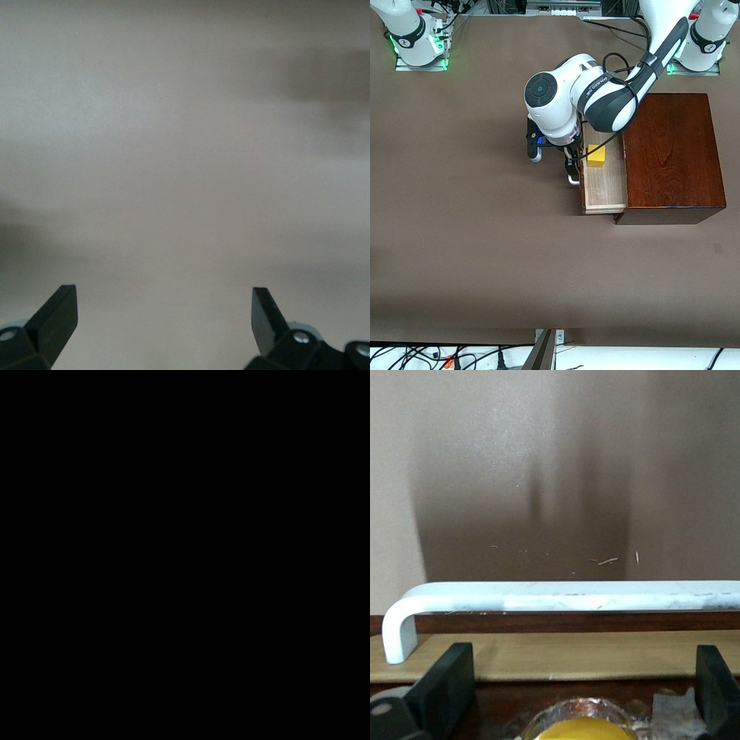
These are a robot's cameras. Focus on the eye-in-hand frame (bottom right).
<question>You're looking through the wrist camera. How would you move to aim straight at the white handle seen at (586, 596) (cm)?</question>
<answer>Right 0.1 cm and up 2.8 cm.</answer>
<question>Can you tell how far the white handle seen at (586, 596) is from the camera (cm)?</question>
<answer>Approx. 15.5 cm.</answer>
